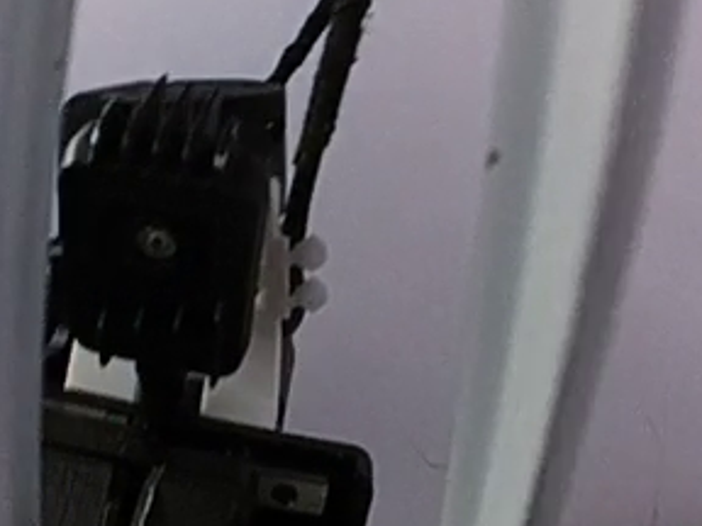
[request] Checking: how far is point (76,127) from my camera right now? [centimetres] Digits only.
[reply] 13.6
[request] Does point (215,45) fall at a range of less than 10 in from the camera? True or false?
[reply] false
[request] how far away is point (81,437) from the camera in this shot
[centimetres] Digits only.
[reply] 16.9
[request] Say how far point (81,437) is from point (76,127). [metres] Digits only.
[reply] 0.070
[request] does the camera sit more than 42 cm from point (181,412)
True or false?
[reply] false
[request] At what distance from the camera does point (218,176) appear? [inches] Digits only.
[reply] 5.3
